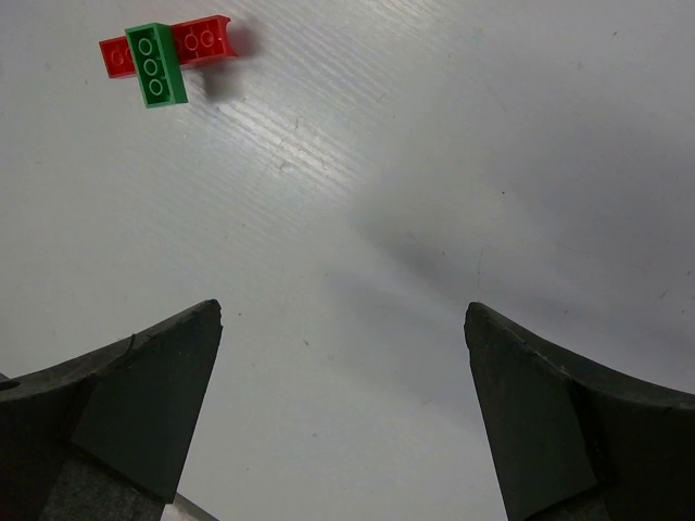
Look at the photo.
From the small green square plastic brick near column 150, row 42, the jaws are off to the right as seen in the photo.
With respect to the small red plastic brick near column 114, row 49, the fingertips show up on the right side of the frame.
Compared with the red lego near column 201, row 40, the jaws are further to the right in the image.
